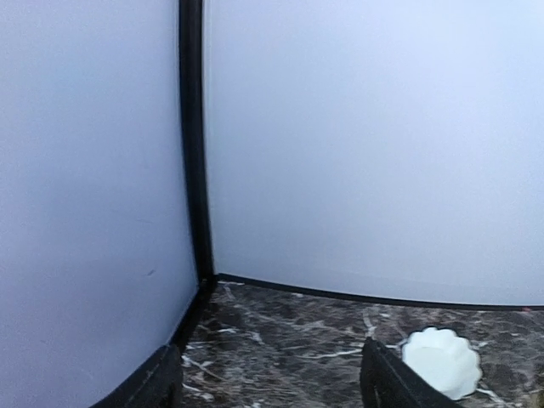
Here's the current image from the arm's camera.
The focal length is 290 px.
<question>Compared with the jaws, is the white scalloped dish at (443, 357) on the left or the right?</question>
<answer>It's right for the white scalloped dish at (443, 357).</answer>
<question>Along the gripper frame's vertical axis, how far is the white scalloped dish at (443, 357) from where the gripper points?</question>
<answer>Move the gripper 288mm down.</answer>
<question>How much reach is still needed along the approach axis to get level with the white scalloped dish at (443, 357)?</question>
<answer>Close to 175mm.</answer>
